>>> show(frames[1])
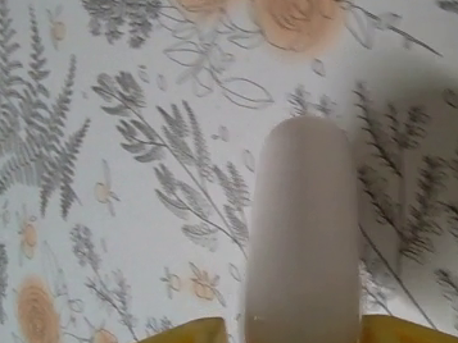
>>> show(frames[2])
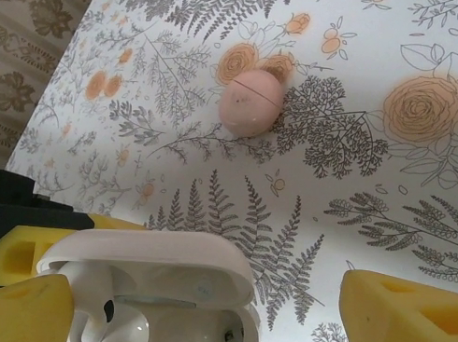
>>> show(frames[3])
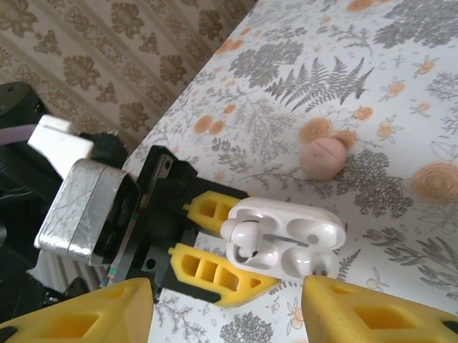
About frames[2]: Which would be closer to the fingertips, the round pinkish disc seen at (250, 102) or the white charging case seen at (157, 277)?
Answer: the white charging case
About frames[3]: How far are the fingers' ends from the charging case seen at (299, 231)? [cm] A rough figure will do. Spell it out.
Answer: seven centimetres
